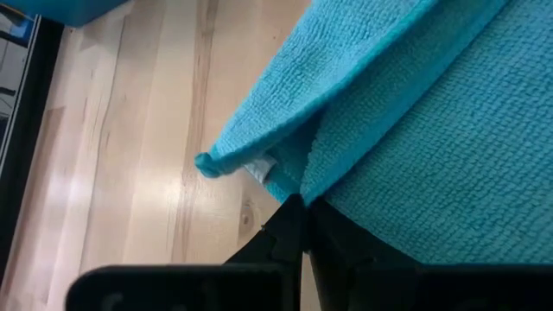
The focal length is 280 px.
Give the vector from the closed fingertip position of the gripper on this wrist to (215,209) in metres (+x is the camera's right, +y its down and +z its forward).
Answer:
(-0.041, 0.005, 0.025)

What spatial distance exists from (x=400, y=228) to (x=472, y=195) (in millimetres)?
23

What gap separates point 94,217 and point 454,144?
0.216 m

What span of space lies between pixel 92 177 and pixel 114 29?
0.403 ft

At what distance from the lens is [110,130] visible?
203mm

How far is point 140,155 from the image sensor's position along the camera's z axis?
0.176 metres

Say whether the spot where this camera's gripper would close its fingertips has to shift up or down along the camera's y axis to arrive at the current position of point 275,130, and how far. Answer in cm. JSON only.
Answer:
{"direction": "up", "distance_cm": 3.0}

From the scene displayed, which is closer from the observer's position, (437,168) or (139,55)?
(437,168)

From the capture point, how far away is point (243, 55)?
0.470 ft

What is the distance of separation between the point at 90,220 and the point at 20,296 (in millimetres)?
118

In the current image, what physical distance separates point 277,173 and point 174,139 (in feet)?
0.255

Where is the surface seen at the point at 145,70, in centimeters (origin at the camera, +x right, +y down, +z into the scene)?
(-9.2, -6.1, 19.1)

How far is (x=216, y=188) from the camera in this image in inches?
5.38

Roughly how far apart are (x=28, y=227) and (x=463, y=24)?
1.127 ft

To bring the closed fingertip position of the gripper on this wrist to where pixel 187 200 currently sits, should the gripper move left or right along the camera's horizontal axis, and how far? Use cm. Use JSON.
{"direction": "left", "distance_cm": 5.7}

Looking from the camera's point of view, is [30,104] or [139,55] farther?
[30,104]

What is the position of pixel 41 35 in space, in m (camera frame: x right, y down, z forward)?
(-0.239, -0.123, 0.278)

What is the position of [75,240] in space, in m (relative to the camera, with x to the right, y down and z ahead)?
(-0.147, 0.060, 0.201)

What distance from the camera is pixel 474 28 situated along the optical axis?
8.8 cm

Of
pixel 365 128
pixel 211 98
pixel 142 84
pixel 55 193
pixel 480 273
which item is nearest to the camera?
pixel 480 273

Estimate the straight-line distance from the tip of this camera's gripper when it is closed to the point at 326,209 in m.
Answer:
0.020

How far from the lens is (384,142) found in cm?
9.7

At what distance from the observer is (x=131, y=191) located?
0.572ft

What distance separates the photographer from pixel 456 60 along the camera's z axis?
0.091 meters

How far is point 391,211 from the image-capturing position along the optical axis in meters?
0.092

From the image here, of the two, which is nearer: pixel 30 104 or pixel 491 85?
pixel 491 85

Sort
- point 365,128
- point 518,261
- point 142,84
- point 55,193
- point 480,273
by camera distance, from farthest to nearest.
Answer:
point 55,193 → point 142,84 → point 365,128 → point 518,261 → point 480,273
